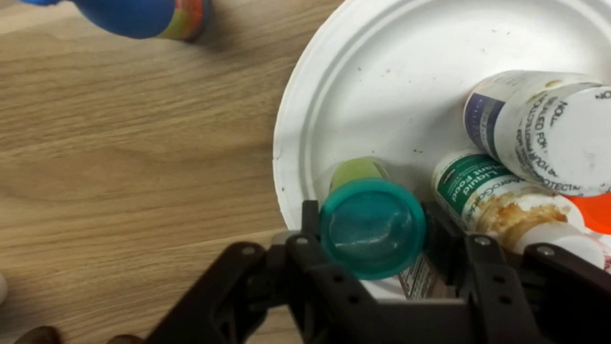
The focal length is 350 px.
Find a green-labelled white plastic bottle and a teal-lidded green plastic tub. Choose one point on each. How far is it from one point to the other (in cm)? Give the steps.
Green-labelled white plastic bottle: pixel (510, 205), depth ≈ 14.0 cm
Teal-lidded green plastic tub: pixel (372, 229), depth ≈ 17.1 cm
Gap in the image plane ≈ 5.1 cm
Depth gap = 17.1 - 14.0 = 3.1 cm
Total distance = √(gap in the image plane² + depth gap²) = √(5.1² + 3.1²) = 6.0 cm
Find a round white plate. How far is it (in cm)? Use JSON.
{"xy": [396, 95], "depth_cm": 20.1}
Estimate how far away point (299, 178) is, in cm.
20.5
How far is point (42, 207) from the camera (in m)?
0.24
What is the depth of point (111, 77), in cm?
20.6
